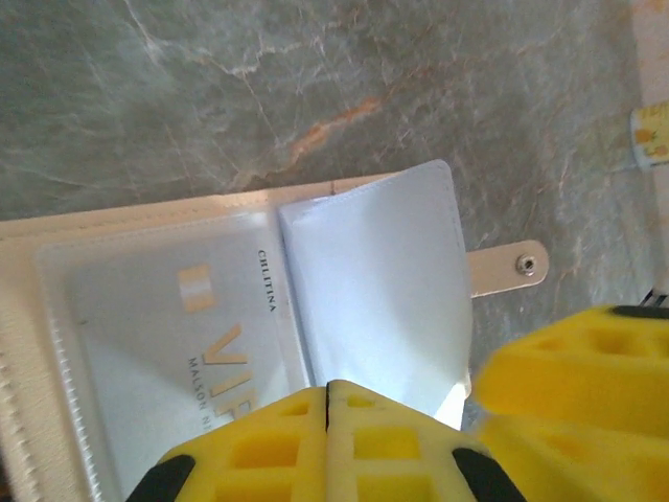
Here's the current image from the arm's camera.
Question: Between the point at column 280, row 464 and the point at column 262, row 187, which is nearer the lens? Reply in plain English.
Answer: That's the point at column 280, row 464.

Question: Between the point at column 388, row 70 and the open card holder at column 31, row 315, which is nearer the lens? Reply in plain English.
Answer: That's the open card holder at column 31, row 315.

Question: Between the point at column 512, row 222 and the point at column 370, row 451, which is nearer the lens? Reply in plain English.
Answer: That's the point at column 370, row 451.

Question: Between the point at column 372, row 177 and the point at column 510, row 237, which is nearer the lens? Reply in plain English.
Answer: That's the point at column 372, row 177.

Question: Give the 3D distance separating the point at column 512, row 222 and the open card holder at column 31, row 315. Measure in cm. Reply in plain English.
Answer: Looks like 23.3 cm.

